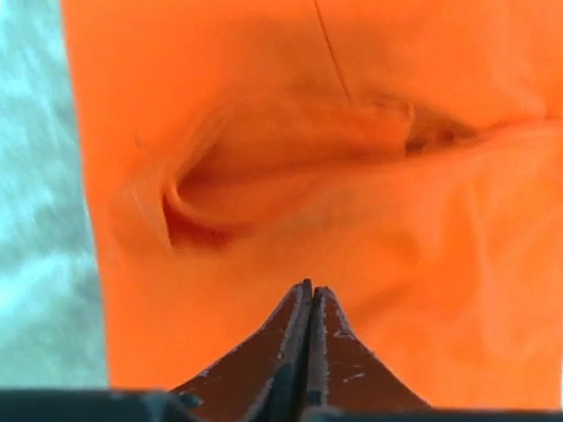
How do pixel (462, 351) and pixel (407, 151) compare, which is closer to the camera? pixel (407, 151)
How do pixel (483, 170) and pixel (111, 257) compare, which is closer to the camera? pixel (111, 257)
How far from the camera would you say pixel (26, 70) is? [m] Roughly is fine. Just the number. 0.19
Give the depth of pixel (309, 129) relative to the camera. [m] Roughly is fine. Just the number. 0.21
What distance is pixel (145, 255) from the camera at? [m] Roughly is fine. Just the number. 0.21
Pixel (145, 255) is how far from pixel (407, 151)? [m] Roughly is fine. Just the number. 0.11
